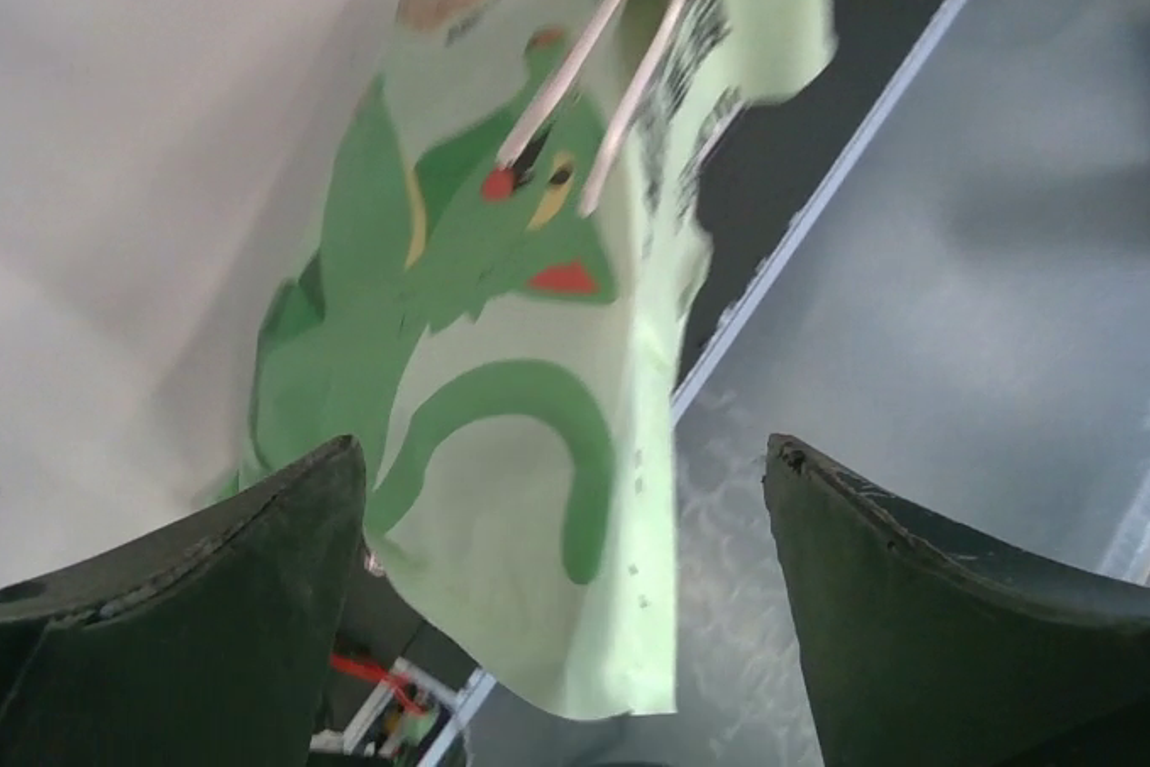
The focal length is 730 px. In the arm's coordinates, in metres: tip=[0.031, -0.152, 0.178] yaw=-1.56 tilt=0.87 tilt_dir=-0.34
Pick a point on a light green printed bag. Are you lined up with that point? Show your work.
Light green printed bag: at (469, 339)
Going straight down, the gripper lands at: (544, 440)
Offset right in the picture ≈ -0.009 m
Offset up in the picture ≈ 0.021 m
Picture right, in the arm's axes = (cos(yaw), sin(yaw)) = (cos(-1.56), sin(-1.56)) = (0.011, -1.000)
Picture up, in the arm's axes = (-sin(yaw), cos(yaw)) = (1.000, 0.011)
Move = offset right × picture right + offset up × picture up = -0.009 × (0.011, -1.000) + 0.021 × (1.000, 0.011) = (0.021, 0.009) m
New position = tip + move = (0.031, -0.152) + (0.021, 0.009) = (0.052, -0.143) m
Length of the move = √(0.021² + 0.009²) = 0.023 m
Lined up (within 0.02 m)? 0.023 ≥ 0.02, so no
